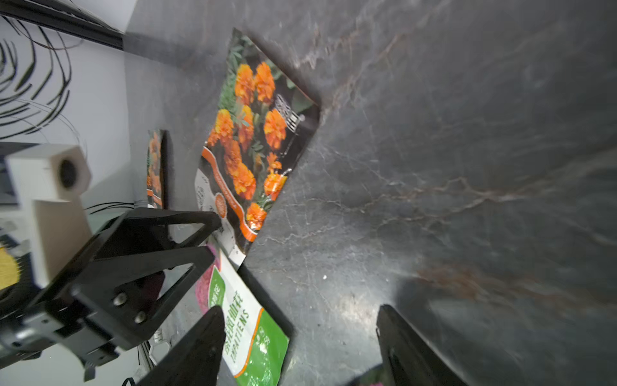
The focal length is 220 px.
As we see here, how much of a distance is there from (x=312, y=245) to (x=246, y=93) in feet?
0.378

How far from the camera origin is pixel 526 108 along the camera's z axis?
0.068 metres

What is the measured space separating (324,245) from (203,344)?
0.243 ft

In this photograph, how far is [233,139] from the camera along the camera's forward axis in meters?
0.182

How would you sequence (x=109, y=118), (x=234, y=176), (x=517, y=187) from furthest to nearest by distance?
(x=109, y=118) > (x=234, y=176) > (x=517, y=187)

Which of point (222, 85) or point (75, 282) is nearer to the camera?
point (75, 282)

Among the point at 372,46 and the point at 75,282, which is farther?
the point at 75,282

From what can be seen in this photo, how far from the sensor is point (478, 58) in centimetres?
7.5

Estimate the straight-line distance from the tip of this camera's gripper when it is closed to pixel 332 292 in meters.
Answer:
0.036

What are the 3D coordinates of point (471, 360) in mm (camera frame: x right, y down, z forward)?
(64, 60, 82)

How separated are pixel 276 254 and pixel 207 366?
84 millimetres

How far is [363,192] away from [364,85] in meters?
0.048

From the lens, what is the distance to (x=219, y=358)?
0.287 feet

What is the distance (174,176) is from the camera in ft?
1.031

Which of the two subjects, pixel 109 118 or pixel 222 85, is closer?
pixel 222 85

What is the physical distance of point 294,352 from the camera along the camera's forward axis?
15.3 cm

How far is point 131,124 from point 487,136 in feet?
2.150

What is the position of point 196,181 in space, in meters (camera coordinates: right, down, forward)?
(-0.120, -0.012, 0.244)

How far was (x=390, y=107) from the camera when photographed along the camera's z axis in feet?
0.316

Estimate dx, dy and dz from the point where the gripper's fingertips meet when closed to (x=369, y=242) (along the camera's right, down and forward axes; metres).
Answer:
(0.033, -0.027, 0.012)

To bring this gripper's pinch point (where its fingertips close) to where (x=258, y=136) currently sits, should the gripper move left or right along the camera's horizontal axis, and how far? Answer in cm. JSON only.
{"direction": "left", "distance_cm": 3.2}

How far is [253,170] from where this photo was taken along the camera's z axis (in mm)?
165

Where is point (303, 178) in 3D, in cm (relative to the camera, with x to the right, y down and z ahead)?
(0.1, -0.8, 13.6)

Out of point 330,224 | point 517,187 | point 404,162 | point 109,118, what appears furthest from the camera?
point 109,118

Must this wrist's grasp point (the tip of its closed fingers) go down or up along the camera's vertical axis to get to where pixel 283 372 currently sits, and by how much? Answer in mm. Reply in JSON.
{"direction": "down", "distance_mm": 77}

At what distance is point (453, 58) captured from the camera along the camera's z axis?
0.079 meters

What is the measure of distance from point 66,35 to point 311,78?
0.737 metres
